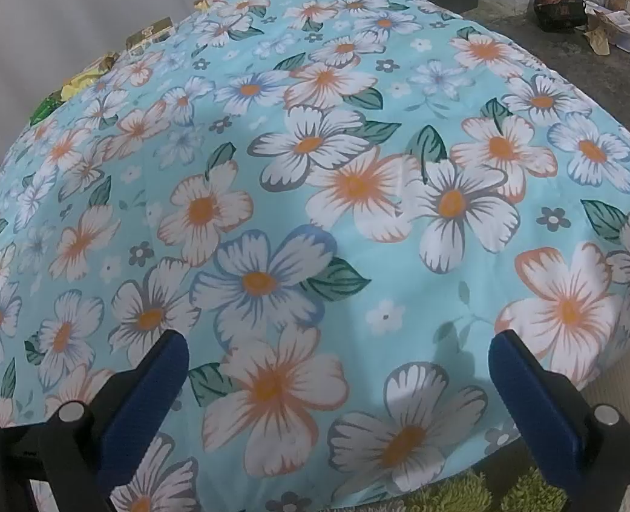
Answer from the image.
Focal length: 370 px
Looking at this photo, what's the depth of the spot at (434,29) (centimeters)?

26.0

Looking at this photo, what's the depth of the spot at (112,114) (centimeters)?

32.2

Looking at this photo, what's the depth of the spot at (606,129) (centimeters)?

16.9

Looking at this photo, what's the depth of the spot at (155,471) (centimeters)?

13.6

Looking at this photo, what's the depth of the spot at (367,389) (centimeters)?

13.6

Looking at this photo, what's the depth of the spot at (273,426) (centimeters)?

13.7

